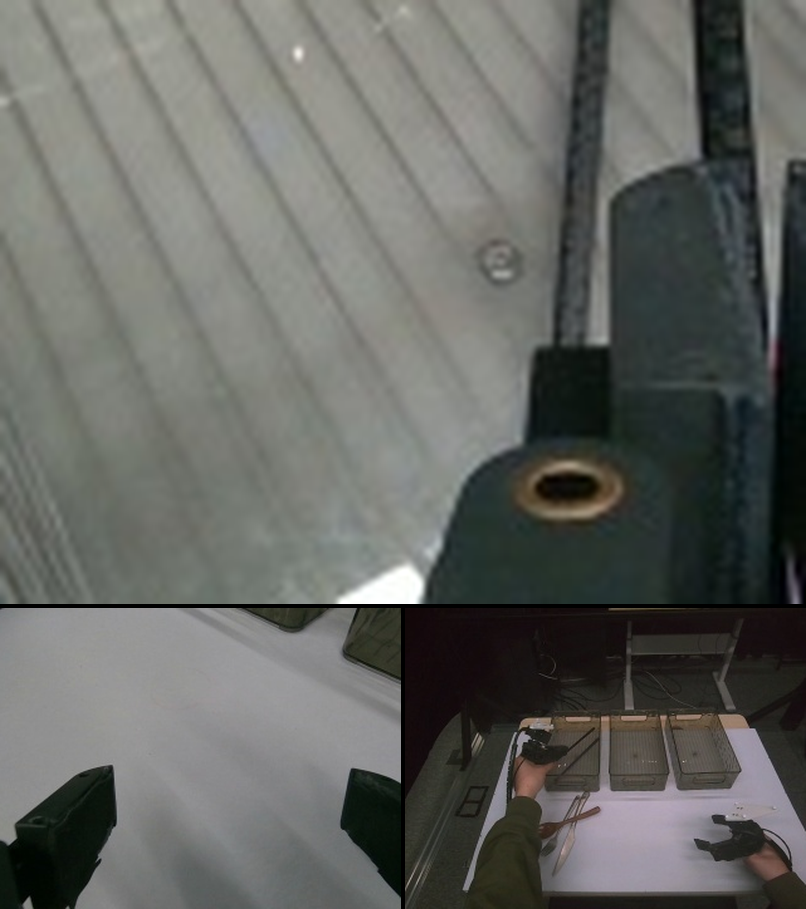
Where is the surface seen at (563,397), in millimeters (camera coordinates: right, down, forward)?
(11, 6, 88)

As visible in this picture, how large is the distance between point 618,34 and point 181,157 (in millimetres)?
80

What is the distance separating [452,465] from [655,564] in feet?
0.45

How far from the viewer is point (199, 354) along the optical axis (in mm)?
215

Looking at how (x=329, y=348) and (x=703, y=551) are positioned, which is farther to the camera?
(x=329, y=348)

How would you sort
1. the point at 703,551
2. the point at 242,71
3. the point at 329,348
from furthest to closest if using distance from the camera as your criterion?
the point at 242,71 → the point at 329,348 → the point at 703,551

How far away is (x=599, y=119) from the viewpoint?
229mm

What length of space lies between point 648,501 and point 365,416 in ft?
0.46

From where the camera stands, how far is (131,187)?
23.0 cm

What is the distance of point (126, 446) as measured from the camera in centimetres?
20.9

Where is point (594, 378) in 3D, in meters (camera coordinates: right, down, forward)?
(0.013, 0.005, 0.089)

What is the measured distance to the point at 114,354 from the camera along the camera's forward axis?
217 millimetres

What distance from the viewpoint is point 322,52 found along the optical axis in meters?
0.24

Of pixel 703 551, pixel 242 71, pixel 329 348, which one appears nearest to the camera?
pixel 703 551

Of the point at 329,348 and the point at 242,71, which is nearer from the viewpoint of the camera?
the point at 329,348

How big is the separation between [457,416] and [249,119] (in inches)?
2.62

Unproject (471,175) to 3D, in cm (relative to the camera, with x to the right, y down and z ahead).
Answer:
(1.2, -2.1, 22.6)

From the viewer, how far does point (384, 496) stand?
0.20 metres

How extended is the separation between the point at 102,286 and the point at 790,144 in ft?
0.38

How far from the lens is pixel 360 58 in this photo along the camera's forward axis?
0.24m

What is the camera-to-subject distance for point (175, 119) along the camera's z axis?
23.6cm
